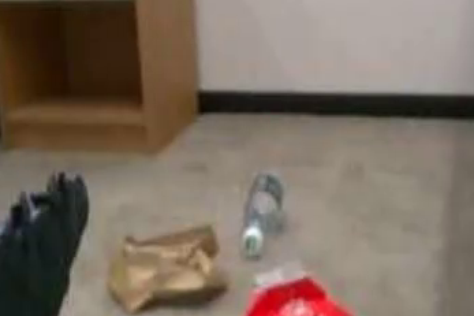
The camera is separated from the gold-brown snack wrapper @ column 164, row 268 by 97 centimetres.
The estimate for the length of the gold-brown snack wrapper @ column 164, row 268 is 16 centimetres.
